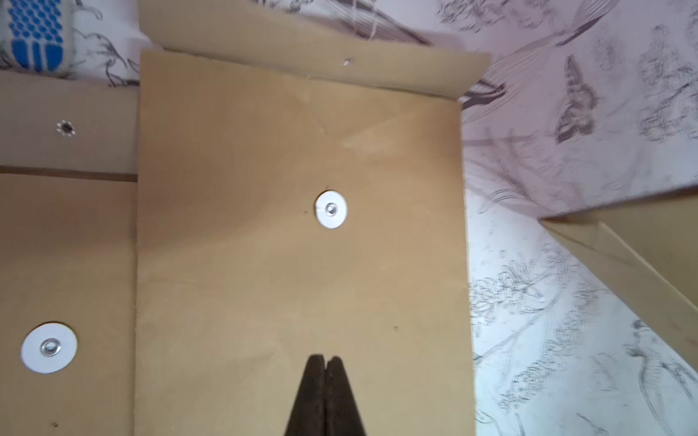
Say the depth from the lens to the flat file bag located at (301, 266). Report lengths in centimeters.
20.7 centimeters
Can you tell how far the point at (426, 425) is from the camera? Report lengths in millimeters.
241 millimeters
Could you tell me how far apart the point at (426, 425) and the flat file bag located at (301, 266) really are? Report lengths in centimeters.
15.3 centimeters
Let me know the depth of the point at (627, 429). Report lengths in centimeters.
34.4 centimeters
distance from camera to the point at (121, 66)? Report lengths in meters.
0.167 meters
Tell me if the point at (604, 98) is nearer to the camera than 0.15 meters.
no
